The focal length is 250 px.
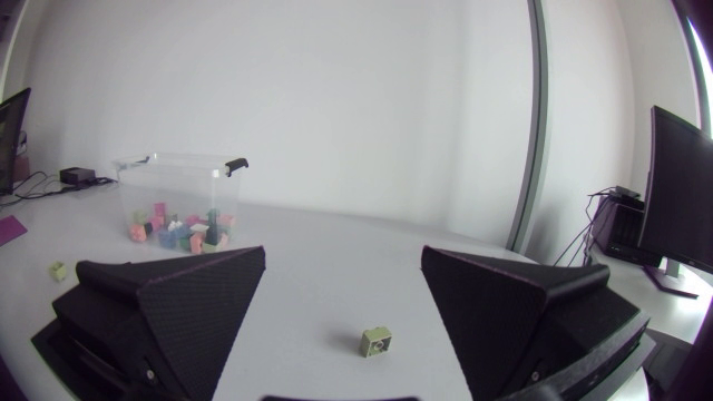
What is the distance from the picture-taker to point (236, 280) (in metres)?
0.076

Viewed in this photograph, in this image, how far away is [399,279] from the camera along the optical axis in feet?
1.489

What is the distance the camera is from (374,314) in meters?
0.344

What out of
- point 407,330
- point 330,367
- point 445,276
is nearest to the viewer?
point 445,276

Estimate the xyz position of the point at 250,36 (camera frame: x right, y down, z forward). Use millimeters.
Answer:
(-321, -506, 692)

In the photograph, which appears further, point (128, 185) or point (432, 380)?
point (128, 185)

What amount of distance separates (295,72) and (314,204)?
0.428m

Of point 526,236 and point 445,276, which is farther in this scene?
point 526,236

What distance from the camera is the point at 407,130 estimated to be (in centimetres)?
77.7

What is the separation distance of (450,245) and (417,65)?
56.4 centimetres

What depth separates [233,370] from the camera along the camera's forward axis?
0.205 m

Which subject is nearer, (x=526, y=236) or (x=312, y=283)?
(x=312, y=283)

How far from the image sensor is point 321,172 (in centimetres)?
79.7

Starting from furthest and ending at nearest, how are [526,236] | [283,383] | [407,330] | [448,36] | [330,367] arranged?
1. [448,36]
2. [526,236]
3. [407,330]
4. [330,367]
5. [283,383]

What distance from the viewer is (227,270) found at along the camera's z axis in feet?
0.232

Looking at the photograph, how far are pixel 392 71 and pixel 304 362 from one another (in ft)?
2.558

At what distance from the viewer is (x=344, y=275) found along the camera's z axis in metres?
0.450

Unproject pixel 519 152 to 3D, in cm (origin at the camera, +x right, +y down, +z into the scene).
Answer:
(66.1, -13.6, 79.8)

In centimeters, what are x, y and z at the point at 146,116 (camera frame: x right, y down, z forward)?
(-77.6, -27.7, 72.9)

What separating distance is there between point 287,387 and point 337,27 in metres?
0.880

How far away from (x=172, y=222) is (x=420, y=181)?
0.715m

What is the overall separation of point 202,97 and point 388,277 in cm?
79.8

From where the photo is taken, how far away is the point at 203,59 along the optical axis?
0.700 metres
